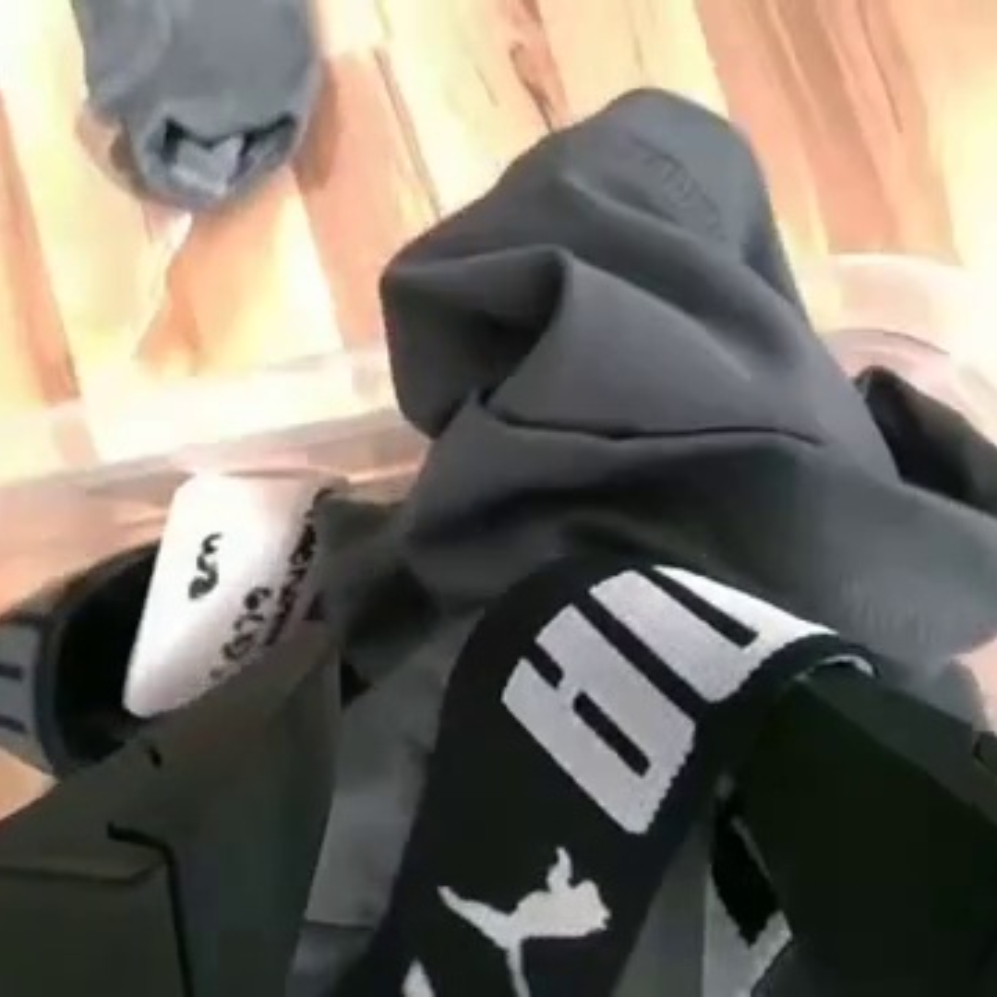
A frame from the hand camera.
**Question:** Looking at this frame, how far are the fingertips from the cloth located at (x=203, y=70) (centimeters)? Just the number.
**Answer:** 23.6

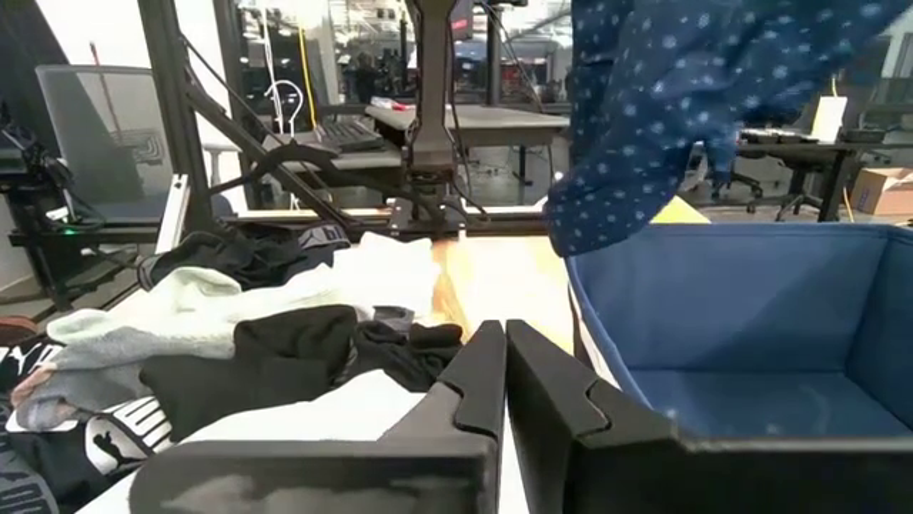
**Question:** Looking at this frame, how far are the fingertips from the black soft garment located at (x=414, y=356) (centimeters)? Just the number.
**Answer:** 27.6

